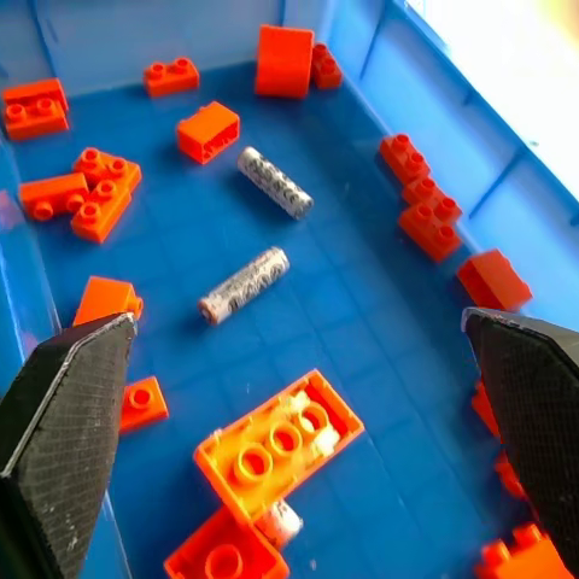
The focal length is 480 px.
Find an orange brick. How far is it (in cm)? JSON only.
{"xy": [253, 461], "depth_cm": 16.9}
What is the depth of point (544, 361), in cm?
7.3
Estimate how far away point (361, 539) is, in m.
0.176
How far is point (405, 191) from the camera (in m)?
0.258
